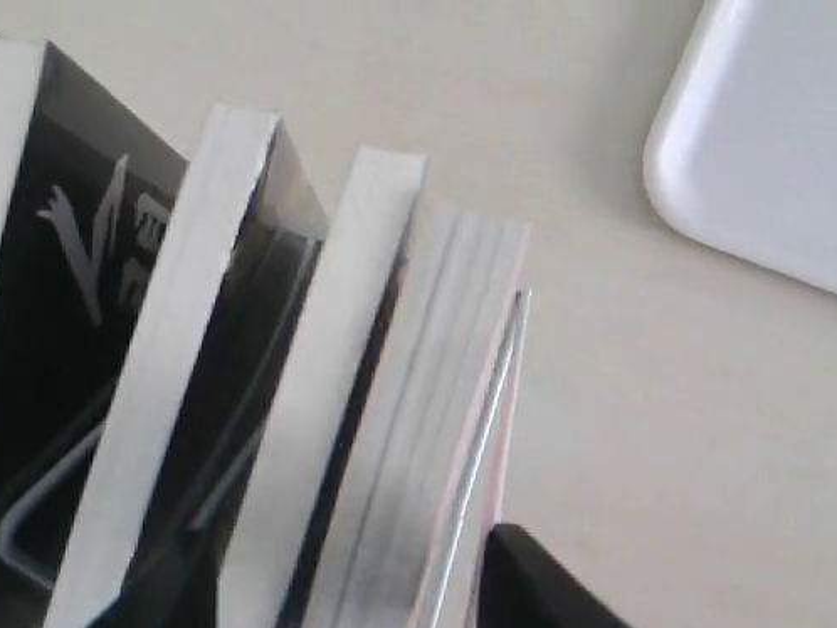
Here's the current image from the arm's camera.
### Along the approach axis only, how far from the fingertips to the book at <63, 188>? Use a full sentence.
Looking down the gripper's axis, the fingertips are behind the book at <63, 188> by 2.5 inches.

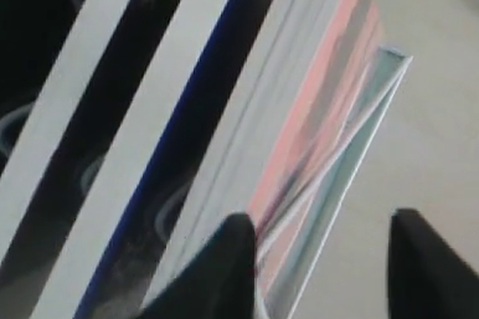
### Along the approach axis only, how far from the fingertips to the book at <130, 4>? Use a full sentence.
Looking down the gripper's axis, the fingertips are behind the book at <130, 4> by 2.6 inches.

